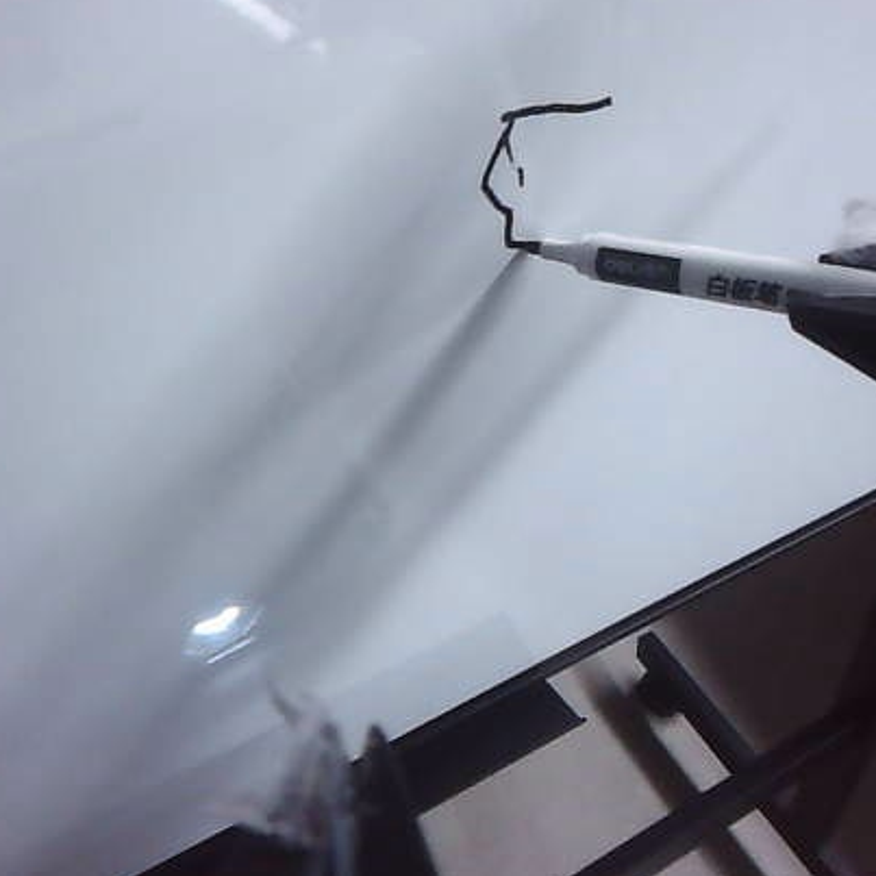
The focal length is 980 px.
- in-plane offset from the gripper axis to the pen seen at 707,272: right 8.2 cm, down 3.2 cm
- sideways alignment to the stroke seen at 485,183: right 2.0 cm
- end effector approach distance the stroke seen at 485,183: 22.9 cm
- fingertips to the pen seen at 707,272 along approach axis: 19.4 cm
